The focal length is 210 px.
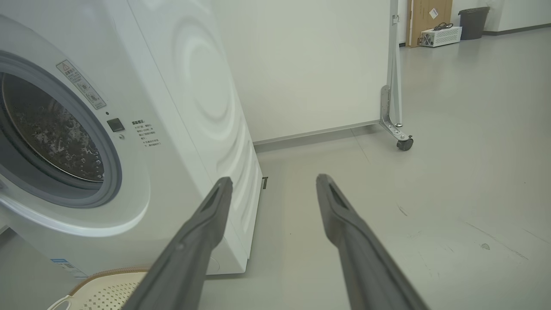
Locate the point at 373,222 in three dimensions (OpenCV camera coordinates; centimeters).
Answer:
(29.4, 20.7, 63.1)

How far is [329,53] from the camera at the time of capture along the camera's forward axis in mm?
844

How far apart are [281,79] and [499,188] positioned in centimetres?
83.5

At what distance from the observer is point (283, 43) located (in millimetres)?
829

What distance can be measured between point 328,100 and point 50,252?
1085 millimetres

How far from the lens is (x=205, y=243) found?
0.076m

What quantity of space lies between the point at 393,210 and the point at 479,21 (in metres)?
2.792

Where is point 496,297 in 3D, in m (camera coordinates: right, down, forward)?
(0.456, 0.298, 0.404)

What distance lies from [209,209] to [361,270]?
2.35 inches

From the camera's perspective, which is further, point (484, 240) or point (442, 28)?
point (442, 28)

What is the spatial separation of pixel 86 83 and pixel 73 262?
56.0 centimetres

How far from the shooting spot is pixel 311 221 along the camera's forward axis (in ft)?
2.257

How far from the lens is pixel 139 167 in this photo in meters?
0.394

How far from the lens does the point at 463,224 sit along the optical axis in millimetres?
558

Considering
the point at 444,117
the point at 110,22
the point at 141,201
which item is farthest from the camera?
the point at 444,117

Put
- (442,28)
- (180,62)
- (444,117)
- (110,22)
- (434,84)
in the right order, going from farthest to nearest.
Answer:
(442,28)
(434,84)
(444,117)
(180,62)
(110,22)

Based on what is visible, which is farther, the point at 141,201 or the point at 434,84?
the point at 434,84

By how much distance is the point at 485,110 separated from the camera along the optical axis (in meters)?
1.014

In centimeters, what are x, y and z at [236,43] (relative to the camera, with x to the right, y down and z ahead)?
(-14.8, -43.2, 83.1)

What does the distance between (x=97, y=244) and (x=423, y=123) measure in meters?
1.337

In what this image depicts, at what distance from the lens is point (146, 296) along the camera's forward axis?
0.054 m

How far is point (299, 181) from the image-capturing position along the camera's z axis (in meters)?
0.879

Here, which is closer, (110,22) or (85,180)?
(110,22)
